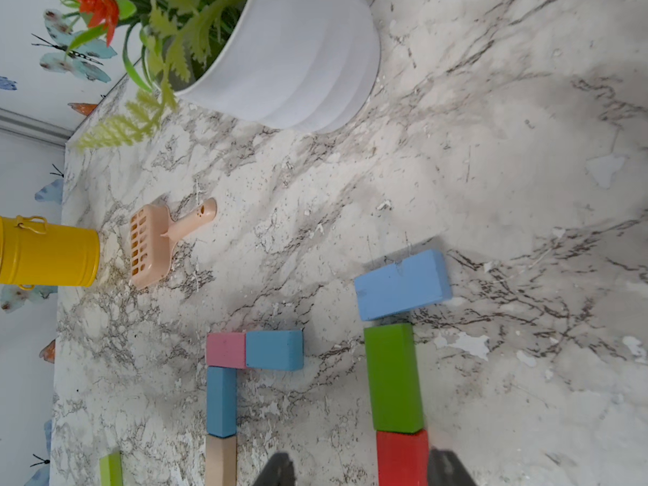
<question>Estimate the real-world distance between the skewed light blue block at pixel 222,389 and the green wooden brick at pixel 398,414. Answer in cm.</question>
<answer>18.4 centimeters</answer>
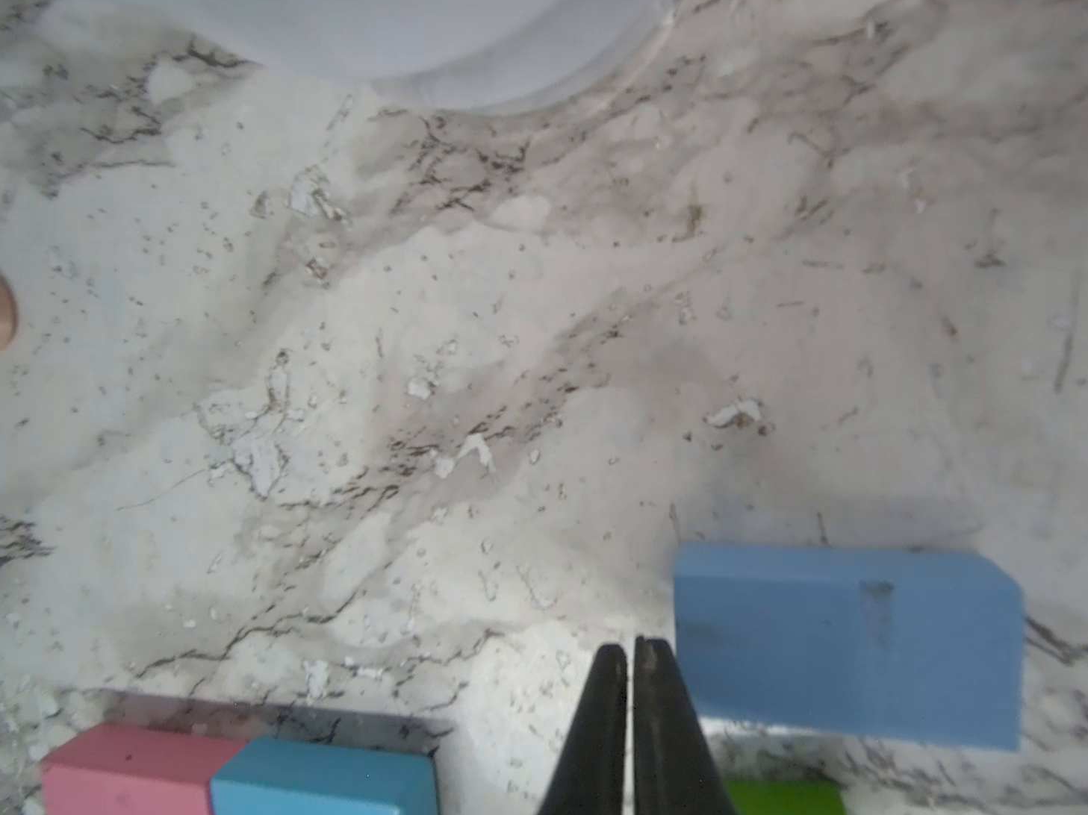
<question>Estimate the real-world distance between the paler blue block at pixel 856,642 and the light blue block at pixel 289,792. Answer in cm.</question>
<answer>13.9 centimeters</answer>
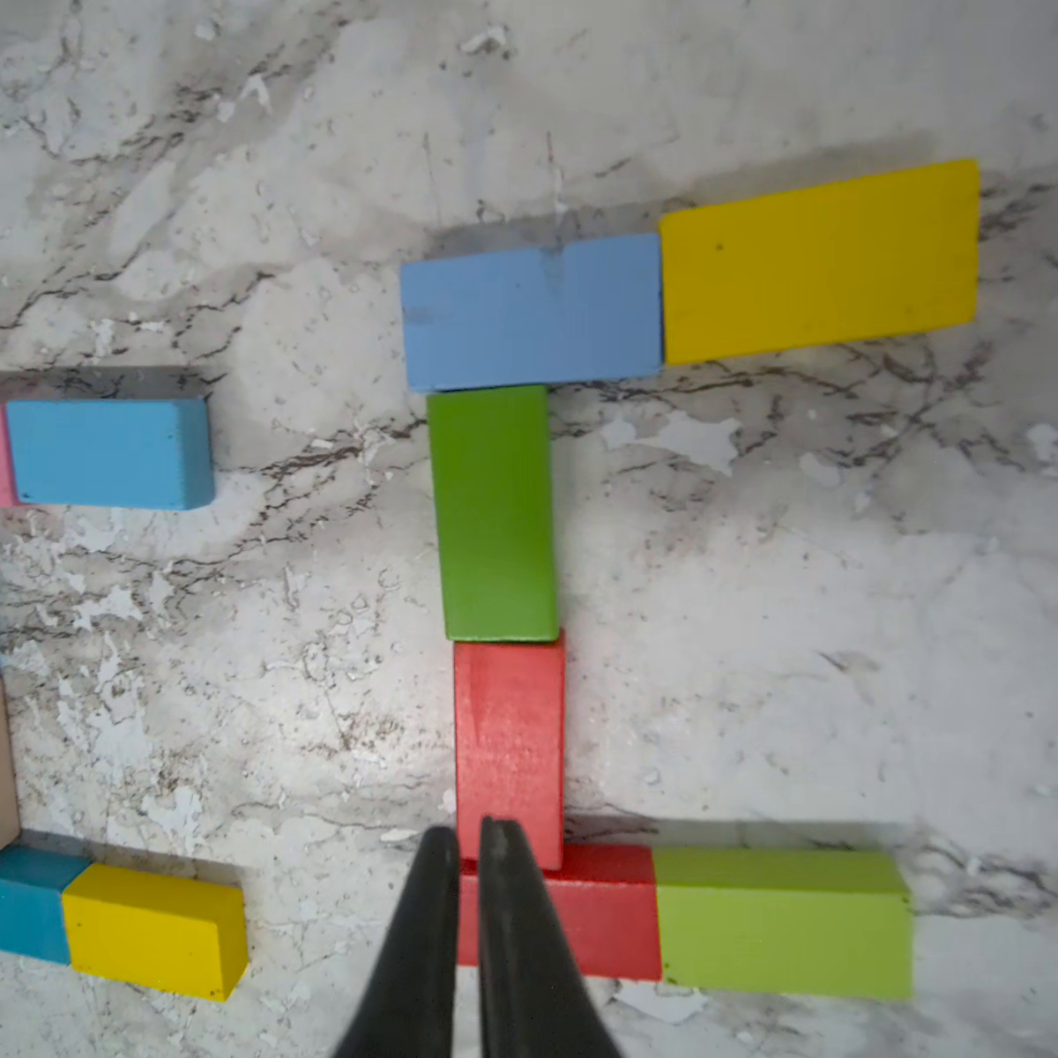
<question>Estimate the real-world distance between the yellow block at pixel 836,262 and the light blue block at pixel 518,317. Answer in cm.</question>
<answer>6.7 centimeters</answer>
